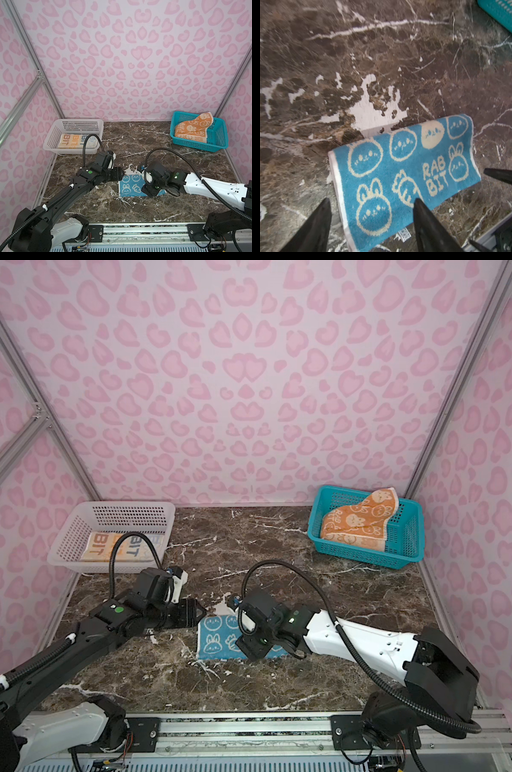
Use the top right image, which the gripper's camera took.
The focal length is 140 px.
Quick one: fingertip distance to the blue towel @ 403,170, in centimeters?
13.3
